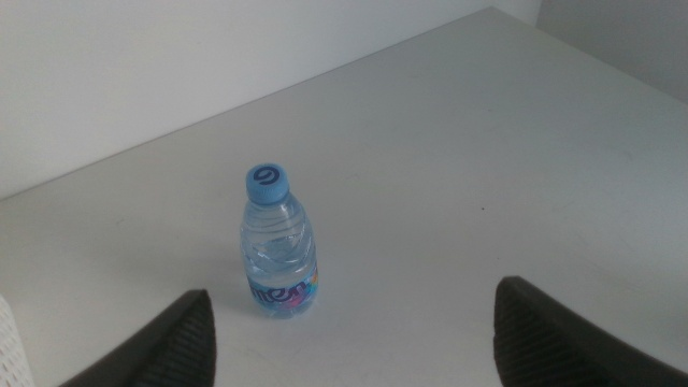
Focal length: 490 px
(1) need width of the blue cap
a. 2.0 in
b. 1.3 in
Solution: b. 1.3 in
